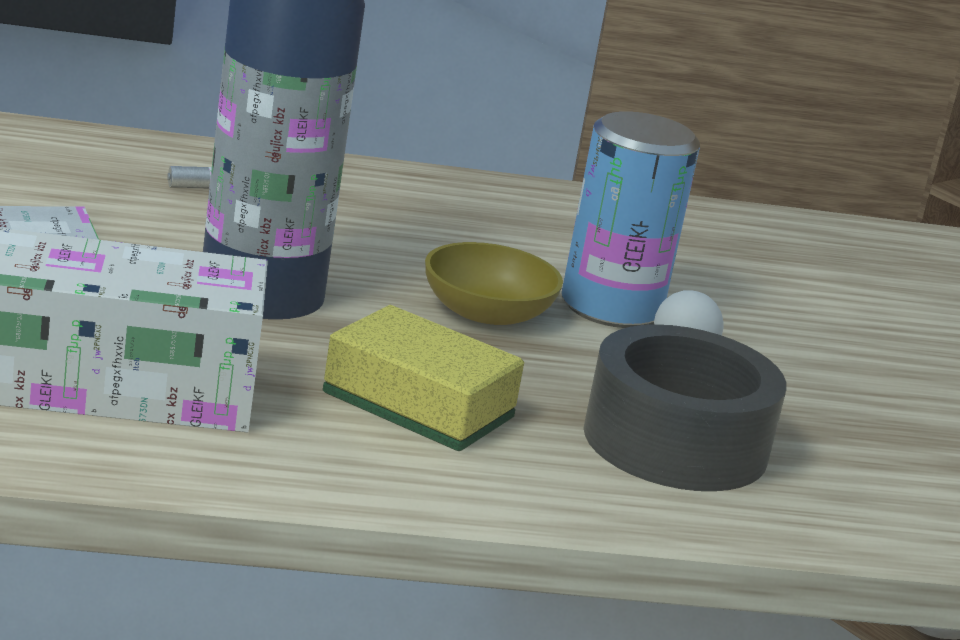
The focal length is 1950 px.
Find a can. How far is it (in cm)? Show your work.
Location: (629, 218)
Edges: (605, 324), (651, 114)
Apparent size = sqrt((651 - 605)^2 + (324 - 114)^2) = 215 px
Real size ≈ 13.3 cm
Depth = focal length * real size / apparent size = 1950 * 13.3 / 215 = 120.6 cm
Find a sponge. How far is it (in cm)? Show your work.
Location: (423, 376)
Edges: (330, 339), (514, 414)
Apparent size = sqrt((514 - 330)^2 + (414 - 339)^2) = 199 px
Real size ≈ 11.0 cm
Depth = focal length * real size / apparent size = 1950 * 11.0 / 199 = 107.8 cm
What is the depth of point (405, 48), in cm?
451.7
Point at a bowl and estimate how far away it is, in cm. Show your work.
Location: (492, 280)
Edges: (425, 270), (556, 297)
Apparent size = sqrt((556 - 425)^2 + (297 - 270)^2) = 134 px
Real size ≈ 8.1 cm
Depth = focal length * real size / apparent size = 1950 * 8.1 / 134 = 117.9 cm
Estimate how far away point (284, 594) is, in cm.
240.0
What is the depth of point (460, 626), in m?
2.397
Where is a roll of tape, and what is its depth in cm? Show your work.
Location: (679, 424)
Edges: (592, 385), (775, 431)
Apparent size = sqrt((775 - 592)^2 + (431 - 385)^2) = 189 px
Real size ≈ 10.2 cm
Depth = focal length * real size / apparent size = 1950 * 10.2 / 189 = 105.2 cm
